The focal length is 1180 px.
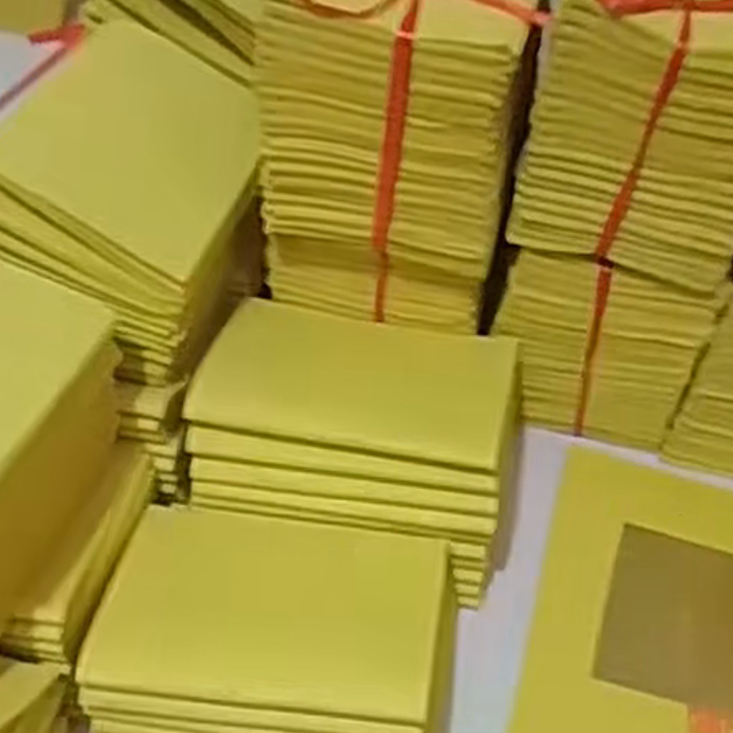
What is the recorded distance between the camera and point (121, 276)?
0.59 meters

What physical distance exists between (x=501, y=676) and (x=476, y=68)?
12.08 inches

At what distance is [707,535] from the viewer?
68.3 centimetres

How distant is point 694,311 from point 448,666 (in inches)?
9.29

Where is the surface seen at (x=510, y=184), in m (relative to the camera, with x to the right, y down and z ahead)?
(0.077, -0.095, 0.623)

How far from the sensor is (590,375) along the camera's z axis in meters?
0.69

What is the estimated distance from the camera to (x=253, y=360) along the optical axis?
67.7cm

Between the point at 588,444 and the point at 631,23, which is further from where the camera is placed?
the point at 588,444

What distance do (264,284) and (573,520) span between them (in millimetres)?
226

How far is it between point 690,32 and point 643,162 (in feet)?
0.22

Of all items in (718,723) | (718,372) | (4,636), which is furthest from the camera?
(718,372)

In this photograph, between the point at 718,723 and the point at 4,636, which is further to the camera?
the point at 718,723

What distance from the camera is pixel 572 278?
64.7cm

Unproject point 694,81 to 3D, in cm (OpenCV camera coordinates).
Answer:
(15.4, -13.3, 55.3)

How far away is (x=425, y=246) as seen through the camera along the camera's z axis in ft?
2.07

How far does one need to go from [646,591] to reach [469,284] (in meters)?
0.20

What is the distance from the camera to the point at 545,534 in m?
0.68

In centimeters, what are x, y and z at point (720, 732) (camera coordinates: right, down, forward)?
(18.3, 18.9, 59.1)

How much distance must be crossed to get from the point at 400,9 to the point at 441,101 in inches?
1.76

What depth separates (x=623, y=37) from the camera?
21.26 inches

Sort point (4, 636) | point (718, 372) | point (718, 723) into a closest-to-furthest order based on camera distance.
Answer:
1. point (4, 636)
2. point (718, 723)
3. point (718, 372)

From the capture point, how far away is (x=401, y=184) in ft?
1.98
